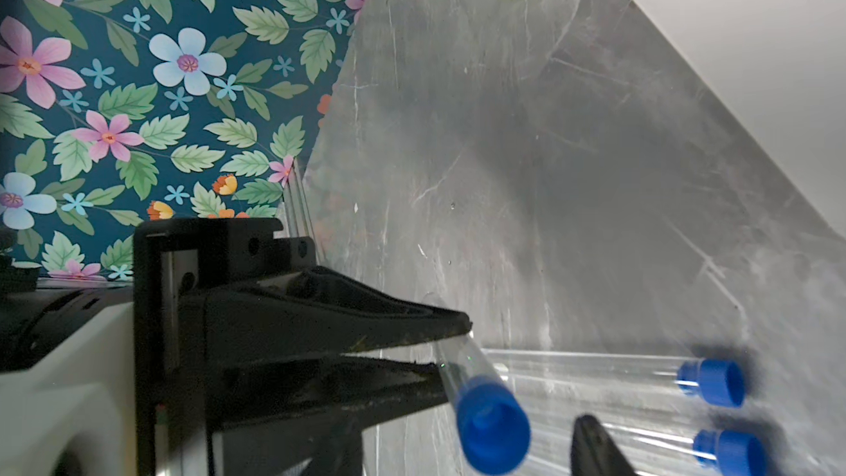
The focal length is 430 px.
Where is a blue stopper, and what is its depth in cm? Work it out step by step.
Position in the image: (491, 419)
Endpoints: (458, 434), (526, 418)
Apparent size = sqrt((526 - 458)**2 + (434 - 418)**2) = 70 px
Physical size ~ 1.5 cm
Distance from the camera = focal length * physical size / apparent size = 430 * 1.5 / 70 = 9.2 cm
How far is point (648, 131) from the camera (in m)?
0.211
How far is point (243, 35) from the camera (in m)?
0.604
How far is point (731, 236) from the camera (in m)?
0.174
